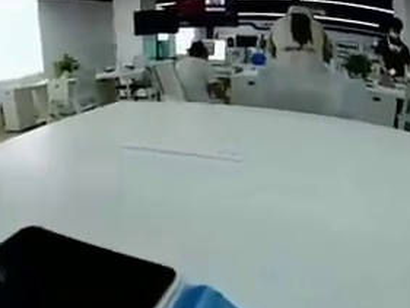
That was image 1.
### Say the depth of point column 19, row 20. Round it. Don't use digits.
Four hundred fifty-one centimetres

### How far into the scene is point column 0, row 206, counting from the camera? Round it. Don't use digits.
Forty-two centimetres

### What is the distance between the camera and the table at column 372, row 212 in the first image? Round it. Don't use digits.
Forty-one centimetres

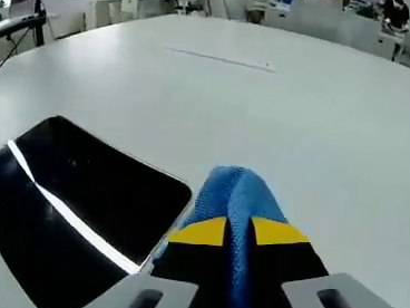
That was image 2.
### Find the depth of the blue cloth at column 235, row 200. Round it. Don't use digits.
Twelve centimetres

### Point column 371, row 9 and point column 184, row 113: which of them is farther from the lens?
Point column 371, row 9

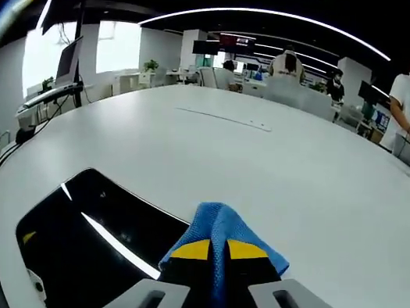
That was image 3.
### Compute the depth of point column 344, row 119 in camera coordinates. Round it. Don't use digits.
Two hundred five centimetres

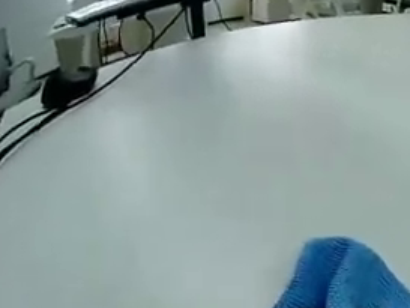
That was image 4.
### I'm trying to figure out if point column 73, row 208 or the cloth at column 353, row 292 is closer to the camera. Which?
The cloth at column 353, row 292

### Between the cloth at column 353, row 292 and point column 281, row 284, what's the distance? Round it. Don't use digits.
Five centimetres

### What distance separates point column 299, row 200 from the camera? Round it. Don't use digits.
Nineteen centimetres

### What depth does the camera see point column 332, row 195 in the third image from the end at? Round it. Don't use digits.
Nineteen centimetres

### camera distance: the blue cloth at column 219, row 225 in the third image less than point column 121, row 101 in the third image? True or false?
True

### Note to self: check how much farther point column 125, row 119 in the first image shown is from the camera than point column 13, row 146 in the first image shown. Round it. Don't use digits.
Twenty-five centimetres

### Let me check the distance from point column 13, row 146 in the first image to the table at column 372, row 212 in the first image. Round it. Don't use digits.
Ninety centimetres

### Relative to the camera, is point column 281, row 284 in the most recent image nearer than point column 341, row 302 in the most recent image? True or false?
False

